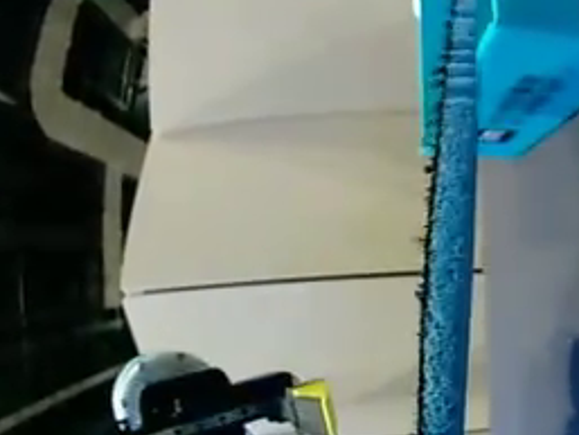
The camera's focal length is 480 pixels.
Operator: Depth estimate for pixel [404, 194], please.
Robot: 1.7 m
Operator: Guess how far pixel [390, 285] is from the lens.
Robot: 1.6 m
Operator: Q: distance between pixel [404, 194] and pixel [390, 285]?
Robot: 0.3 m
Operator: I want to know how far pixel [354, 61] is from the camera.
Robot: 1.9 m
Operator: how far is it pixel [553, 199] to pixel [230, 348]
Robot: 1.4 m
Operator: Has pixel [174, 348] got more than 0.8 m of space between it and the camera? (yes/no)
Robot: yes
Operator: How far away does pixel [541, 395] sit from the point where this was shot?
Robot: 0.5 m
